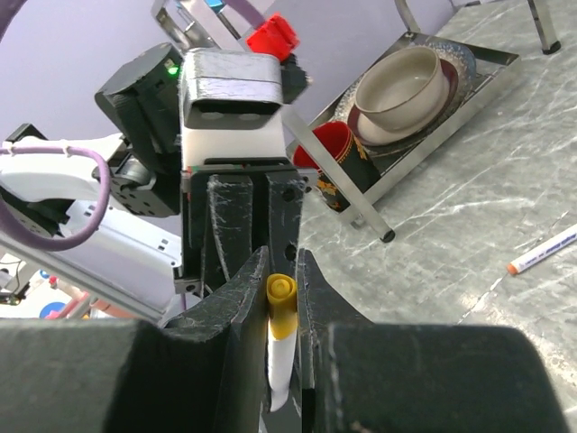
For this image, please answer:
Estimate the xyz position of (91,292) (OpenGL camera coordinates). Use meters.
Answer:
(-0.432, -0.164, -0.744)

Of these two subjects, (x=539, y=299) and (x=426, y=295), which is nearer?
(x=539, y=299)

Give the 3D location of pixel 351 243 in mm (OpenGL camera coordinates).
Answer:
(90, -45, -574)

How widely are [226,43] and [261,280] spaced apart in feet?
1.03

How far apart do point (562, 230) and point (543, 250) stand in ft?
0.11

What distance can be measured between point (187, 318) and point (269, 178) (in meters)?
0.12

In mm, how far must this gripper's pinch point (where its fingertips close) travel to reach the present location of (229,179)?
57

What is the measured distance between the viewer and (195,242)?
204 millimetres

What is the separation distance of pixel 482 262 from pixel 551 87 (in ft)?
0.96

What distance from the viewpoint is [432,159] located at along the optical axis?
570 mm

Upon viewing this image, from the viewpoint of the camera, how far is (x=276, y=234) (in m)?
0.20

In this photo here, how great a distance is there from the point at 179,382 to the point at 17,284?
3.270 feet

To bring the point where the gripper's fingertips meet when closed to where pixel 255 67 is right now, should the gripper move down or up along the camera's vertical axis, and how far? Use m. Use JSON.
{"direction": "up", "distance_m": 0.084}

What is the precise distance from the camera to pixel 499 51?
54.9cm

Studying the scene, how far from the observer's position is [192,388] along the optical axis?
51mm

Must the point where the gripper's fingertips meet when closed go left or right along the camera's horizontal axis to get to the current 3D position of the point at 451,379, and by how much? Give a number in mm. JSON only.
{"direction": "right", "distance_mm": 19}

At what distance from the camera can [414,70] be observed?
23.92 inches

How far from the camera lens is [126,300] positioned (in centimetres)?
78.5

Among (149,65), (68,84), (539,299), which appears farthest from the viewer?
(68,84)

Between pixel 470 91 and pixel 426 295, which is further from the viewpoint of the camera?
pixel 470 91

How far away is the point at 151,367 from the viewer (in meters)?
0.04

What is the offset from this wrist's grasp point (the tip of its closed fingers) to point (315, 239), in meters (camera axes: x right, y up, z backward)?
(0.041, -0.025, -0.492)

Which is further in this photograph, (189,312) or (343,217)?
(343,217)

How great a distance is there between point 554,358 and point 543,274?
0.09 m

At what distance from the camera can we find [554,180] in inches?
16.44

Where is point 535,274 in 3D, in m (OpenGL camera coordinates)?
(0.252, -0.063, -0.369)

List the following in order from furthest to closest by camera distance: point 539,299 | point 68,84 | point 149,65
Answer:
point 68,84, point 539,299, point 149,65
